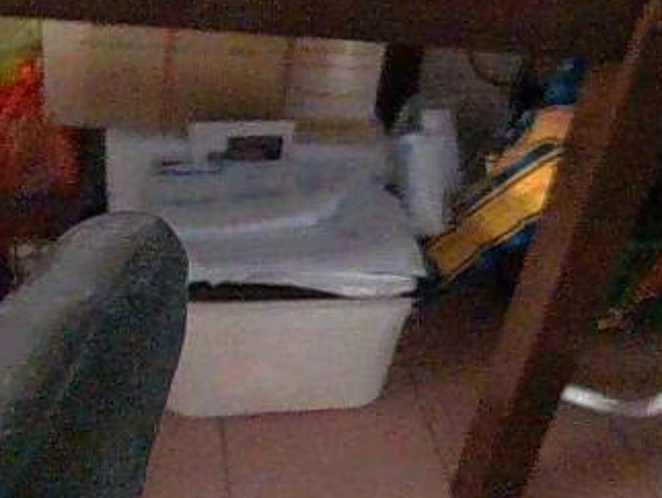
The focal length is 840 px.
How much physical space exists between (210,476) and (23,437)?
1019 mm

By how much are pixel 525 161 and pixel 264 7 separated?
1.845 ft

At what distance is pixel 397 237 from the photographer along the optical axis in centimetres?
104.9

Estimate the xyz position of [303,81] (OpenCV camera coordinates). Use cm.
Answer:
(-3.5, -22.2, 111.3)

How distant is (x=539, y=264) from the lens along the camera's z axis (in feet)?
2.663

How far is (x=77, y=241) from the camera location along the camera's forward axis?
9.2 centimetres

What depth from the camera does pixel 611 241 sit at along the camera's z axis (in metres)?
0.768

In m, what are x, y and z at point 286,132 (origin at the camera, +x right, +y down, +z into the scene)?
(-0.054, -0.147, 1.067)

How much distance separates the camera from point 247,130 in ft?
3.469

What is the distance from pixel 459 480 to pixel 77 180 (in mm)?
627

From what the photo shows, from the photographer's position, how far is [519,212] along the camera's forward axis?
107.4cm

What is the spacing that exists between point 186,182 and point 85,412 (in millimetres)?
1000

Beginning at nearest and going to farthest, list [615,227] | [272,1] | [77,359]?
[77,359]
[272,1]
[615,227]

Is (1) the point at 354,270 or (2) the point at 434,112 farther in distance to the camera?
(2) the point at 434,112

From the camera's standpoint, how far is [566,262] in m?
0.772

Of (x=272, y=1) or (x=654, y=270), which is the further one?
(x=654, y=270)

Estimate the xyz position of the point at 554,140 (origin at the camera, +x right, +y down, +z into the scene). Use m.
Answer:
(0.273, -0.132, 1.004)

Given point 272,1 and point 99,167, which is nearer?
point 272,1

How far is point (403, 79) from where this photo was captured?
1212 mm

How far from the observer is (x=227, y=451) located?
3.525 feet

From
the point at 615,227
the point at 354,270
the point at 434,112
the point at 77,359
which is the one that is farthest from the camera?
the point at 434,112

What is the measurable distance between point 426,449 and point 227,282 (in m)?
0.352

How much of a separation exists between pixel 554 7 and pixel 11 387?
599 mm
